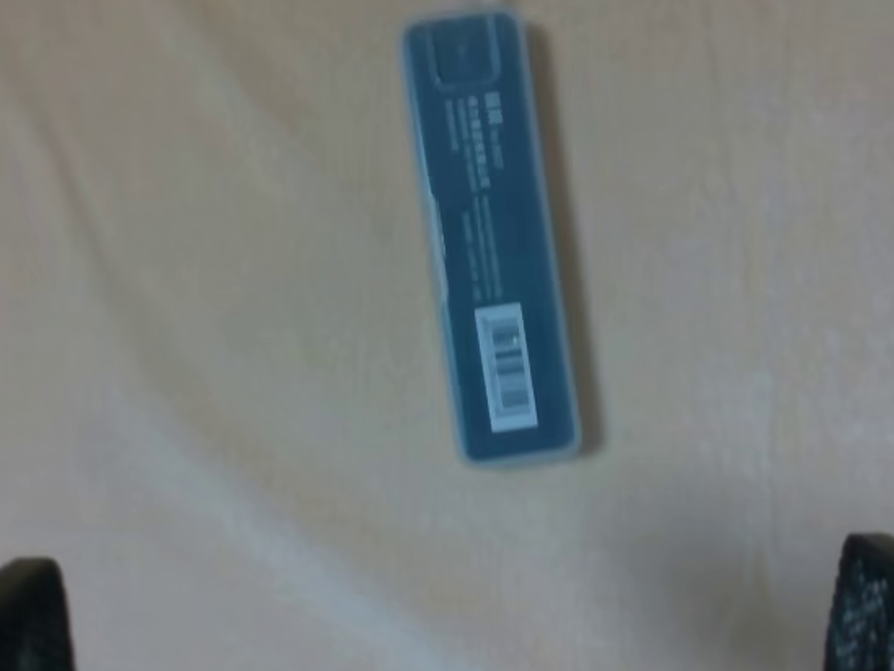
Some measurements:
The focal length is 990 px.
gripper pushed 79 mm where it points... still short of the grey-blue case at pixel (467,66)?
Yes
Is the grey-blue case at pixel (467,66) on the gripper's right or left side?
Right
